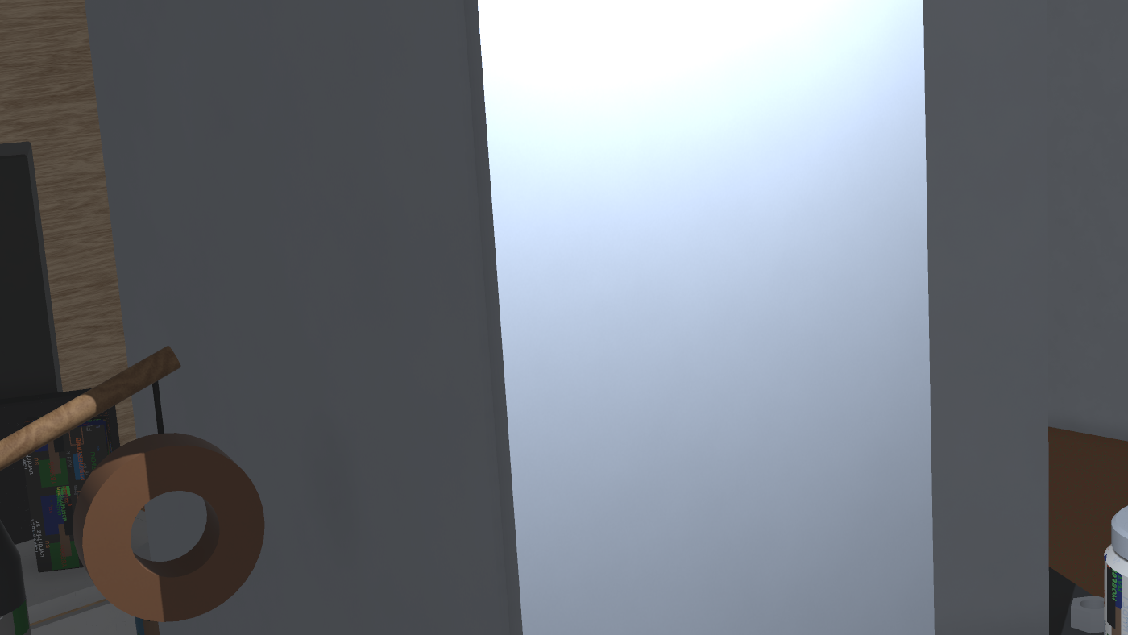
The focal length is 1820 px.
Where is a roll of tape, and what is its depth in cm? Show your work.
Pixel: (187, 574)
Edge pixels: (109, 454), (226, 600)
Size in the image = √((226 − 109)² + (600 − 454)²) = 187 px
True size ≈ 6.8 cm
Distance from the camera = focal length × true size ÷ size in the image = 1820 × 6.8 ÷ 187 = 66.2 cm
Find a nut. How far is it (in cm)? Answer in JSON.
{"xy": [1088, 614], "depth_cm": 112.3}
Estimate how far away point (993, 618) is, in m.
1.083
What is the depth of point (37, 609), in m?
1.856
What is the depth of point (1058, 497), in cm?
363.5
